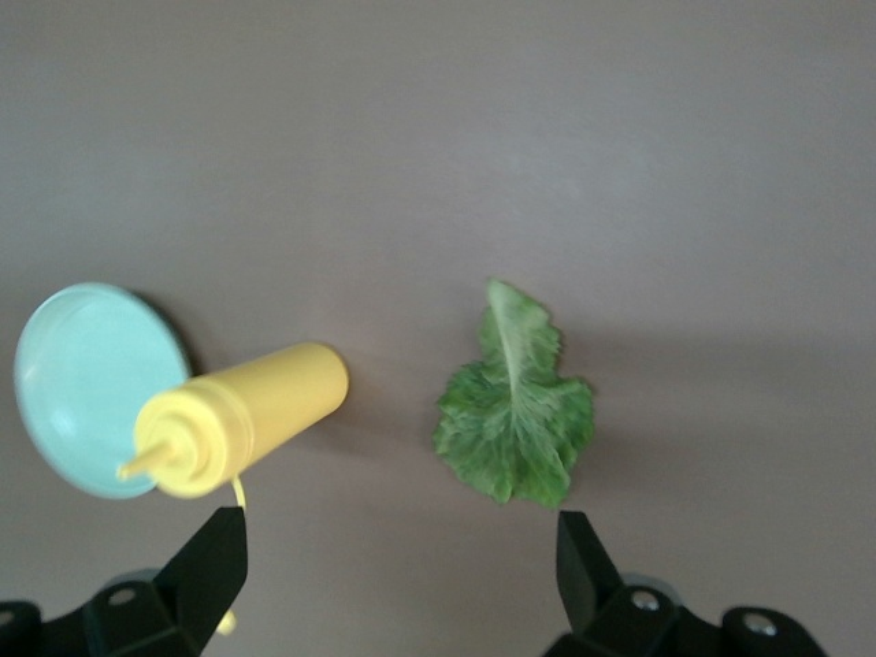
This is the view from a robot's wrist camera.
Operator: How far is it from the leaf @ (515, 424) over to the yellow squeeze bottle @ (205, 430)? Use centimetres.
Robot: Looks like 21.1 cm.
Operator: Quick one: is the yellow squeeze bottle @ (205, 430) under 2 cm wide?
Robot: no
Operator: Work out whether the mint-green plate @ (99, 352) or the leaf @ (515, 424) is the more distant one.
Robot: Probably the mint-green plate.
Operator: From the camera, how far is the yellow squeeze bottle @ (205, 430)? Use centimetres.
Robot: 28.6 cm.
